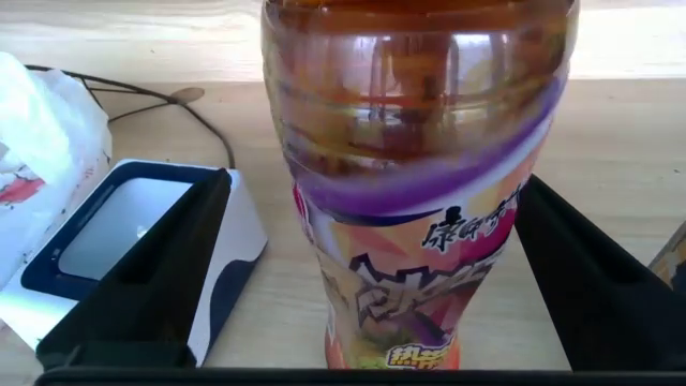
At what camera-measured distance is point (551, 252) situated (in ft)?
0.313

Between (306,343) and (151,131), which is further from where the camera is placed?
(151,131)

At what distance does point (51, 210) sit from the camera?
255mm

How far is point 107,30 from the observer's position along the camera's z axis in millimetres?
453

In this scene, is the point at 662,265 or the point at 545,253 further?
the point at 662,265

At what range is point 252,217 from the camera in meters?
0.227

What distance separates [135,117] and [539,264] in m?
0.464

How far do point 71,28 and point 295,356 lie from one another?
518 millimetres

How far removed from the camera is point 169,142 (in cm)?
37.9

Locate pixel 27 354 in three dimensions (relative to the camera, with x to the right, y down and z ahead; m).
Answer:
(-0.185, 0.094, 0.209)

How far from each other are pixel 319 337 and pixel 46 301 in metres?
0.137

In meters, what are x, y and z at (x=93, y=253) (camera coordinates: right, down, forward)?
(-0.131, 0.031, 0.186)

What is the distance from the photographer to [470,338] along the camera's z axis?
19.9 cm

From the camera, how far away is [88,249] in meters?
0.189

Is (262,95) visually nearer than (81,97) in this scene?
No

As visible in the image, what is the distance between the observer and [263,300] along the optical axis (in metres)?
0.225

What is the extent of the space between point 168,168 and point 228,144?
148 mm

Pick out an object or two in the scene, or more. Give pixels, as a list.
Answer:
- scanner [128, 247]
- bottle [417, 214]
